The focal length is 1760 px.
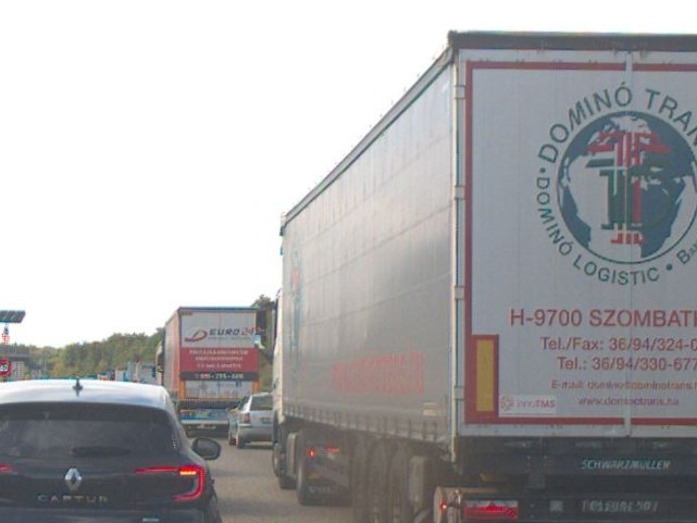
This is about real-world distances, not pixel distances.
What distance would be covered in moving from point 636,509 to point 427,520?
2.43m

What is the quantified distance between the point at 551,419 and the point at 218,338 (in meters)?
42.4

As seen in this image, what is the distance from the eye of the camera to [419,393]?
12.7 m

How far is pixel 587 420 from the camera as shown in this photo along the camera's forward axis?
41.8 feet

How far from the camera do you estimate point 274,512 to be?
72.5 feet

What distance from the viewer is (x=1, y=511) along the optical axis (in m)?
9.62

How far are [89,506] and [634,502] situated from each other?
192 inches

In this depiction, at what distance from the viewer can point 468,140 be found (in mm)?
12761

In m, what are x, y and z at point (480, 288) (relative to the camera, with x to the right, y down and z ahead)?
(0.93, 0.19, 12.70)

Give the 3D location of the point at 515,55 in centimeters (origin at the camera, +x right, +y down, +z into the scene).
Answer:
(118, -138, 1281)

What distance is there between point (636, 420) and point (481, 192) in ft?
6.27

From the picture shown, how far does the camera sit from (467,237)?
41.7 ft

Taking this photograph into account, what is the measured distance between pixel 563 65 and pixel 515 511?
10.0 feet

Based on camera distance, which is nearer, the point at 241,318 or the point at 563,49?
the point at 563,49

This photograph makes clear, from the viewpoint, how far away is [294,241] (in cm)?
2517

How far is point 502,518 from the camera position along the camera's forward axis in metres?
12.9

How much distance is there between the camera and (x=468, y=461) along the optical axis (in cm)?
1262

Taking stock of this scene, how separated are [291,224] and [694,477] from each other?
13.1 metres

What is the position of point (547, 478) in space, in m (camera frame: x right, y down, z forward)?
(1.66, 1.74, 14.87)

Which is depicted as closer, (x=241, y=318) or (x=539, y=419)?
(x=539, y=419)
